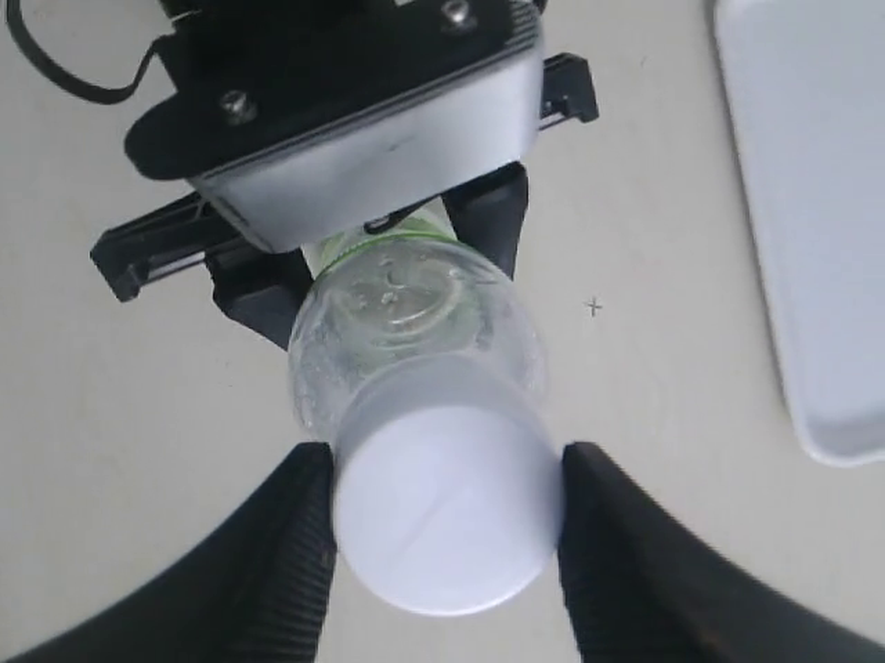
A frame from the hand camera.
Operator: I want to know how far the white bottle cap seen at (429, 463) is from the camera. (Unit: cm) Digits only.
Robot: 11.0
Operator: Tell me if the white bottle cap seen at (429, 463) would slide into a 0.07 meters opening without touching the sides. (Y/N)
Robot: Y
